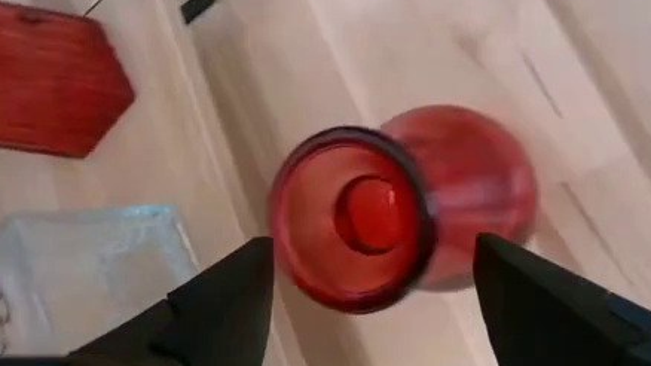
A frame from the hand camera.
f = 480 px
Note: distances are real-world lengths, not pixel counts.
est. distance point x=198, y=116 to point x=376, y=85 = 8 cm.
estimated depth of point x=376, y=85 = 22 cm.
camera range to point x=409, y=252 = 11 cm.
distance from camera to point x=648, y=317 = 7 cm.
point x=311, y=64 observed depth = 23 cm.
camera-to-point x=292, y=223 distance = 11 cm.
